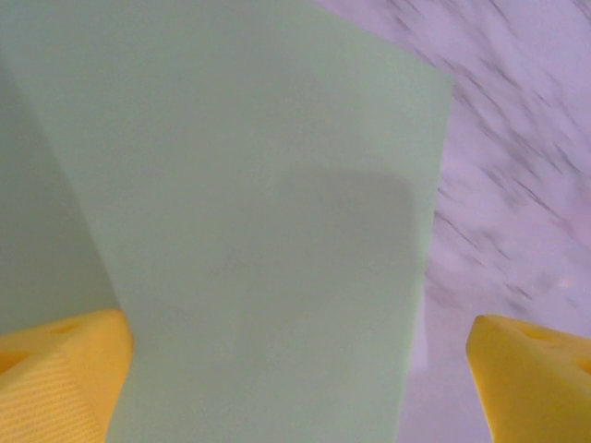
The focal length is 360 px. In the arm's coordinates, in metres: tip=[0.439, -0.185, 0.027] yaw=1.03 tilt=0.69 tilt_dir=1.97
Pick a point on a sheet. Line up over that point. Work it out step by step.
Sheet: at (259, 211)
Going straight down, the gripper lands at: (274, 318)
Offset right in the picture ~ -0.006 m
Offset up in the picture ~ 0.033 m
Picture right, in the arm's axes = (cos(yaw), sin(yaw)) = (cos(1.03), sin(1.03)) = (0.515, 0.857)
Picture up, in the arm's axes = (-sin(yaw), cos(yaw)) = (-0.857, 0.515)
Move = offset right * picture right + offset up * picture up = -0.006 * (0.515, 0.857) + 0.033 * (-0.857, 0.515) = (-0.031, 0.012) m
Target = tip + move = (0.439, -0.185) + (-0.031, 0.012) = (0.408, -0.173) m
Length of the move = sqrt((-0.031)**2 + 0.012**2) = 0.033 m
Lined up before the move (within 0.02 m)? 0.033 >= 0.02, so no
